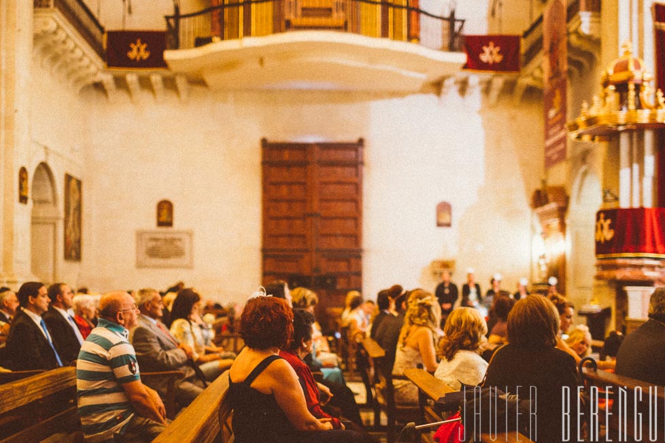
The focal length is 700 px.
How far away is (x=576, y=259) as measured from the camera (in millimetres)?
13953

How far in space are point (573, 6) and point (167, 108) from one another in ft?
28.6

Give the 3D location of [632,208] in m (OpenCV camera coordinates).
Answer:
(4.15, -0.17, 9.79)

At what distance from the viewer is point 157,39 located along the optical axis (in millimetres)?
14422

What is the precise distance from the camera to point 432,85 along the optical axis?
15.9 meters

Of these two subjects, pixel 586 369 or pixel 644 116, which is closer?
pixel 586 369

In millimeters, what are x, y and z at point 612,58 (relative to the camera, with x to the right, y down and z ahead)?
(4360, -2543, 10960)

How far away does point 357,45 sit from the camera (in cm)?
1345

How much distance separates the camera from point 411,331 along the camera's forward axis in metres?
5.64

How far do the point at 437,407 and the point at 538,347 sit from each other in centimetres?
57

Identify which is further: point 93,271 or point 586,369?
point 93,271

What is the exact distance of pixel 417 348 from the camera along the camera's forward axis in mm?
5602

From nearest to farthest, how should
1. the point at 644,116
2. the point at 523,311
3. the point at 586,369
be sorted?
the point at 523,311 < the point at 586,369 < the point at 644,116

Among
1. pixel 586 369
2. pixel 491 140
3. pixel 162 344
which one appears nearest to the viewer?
pixel 586 369

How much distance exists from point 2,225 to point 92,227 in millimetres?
4715

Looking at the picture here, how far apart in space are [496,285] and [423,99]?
491cm

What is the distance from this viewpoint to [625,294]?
992 cm

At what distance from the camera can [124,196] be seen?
15.6 meters

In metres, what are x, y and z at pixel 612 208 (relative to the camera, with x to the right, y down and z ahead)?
(3.94, -0.19, 9.93)

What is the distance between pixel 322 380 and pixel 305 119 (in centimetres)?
1099

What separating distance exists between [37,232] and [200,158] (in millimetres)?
3755

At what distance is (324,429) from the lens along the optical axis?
3.37m
